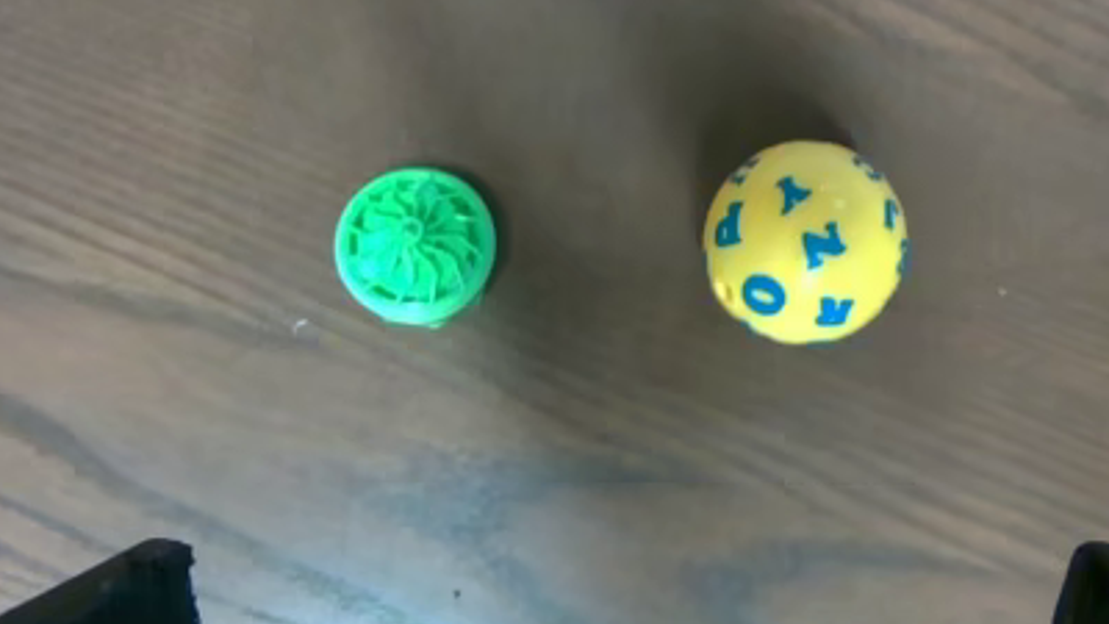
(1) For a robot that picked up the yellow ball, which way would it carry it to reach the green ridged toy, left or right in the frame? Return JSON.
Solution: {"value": "left"}
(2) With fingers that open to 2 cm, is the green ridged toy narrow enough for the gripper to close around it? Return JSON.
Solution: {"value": false}
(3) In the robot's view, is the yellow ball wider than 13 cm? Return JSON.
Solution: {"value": false}
